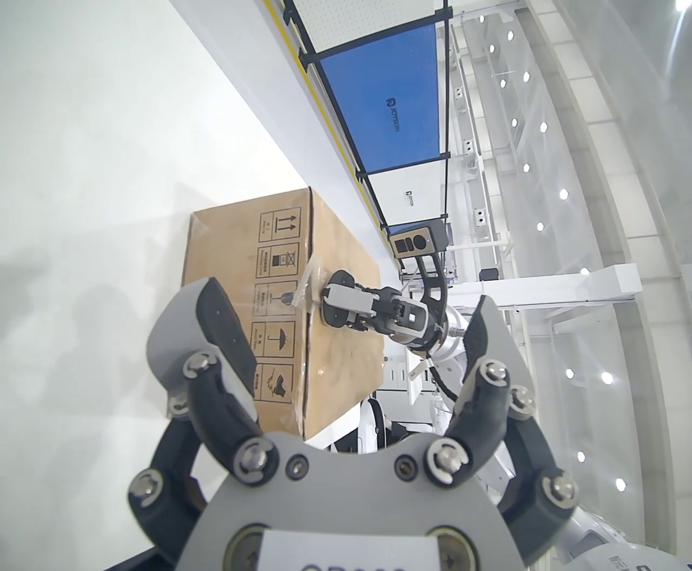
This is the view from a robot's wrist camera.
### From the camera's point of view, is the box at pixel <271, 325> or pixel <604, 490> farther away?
Pixel <604, 490>.

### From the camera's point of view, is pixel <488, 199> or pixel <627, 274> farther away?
Pixel <488, 199>.

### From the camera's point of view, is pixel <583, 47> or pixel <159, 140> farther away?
Pixel <583, 47>.

